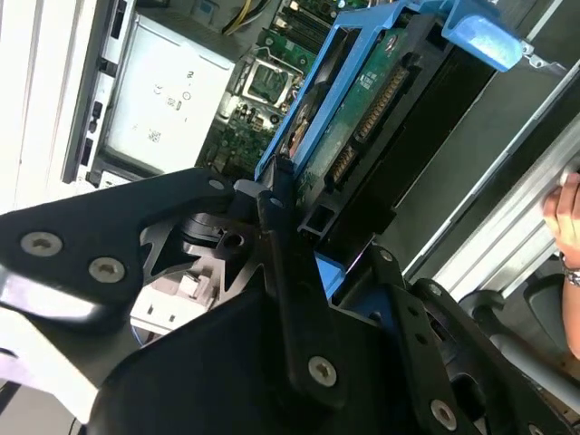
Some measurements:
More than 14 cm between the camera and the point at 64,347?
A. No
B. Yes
A
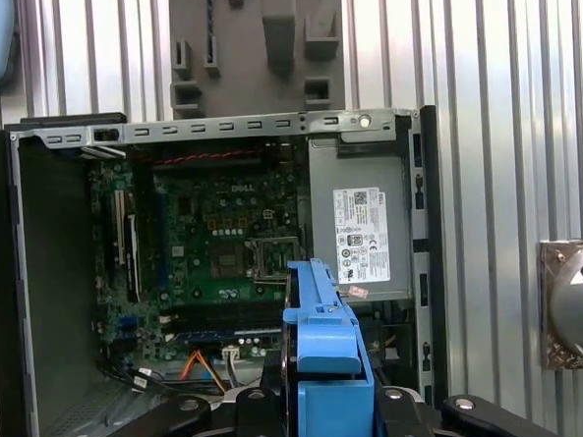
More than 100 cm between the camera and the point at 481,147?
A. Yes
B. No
B
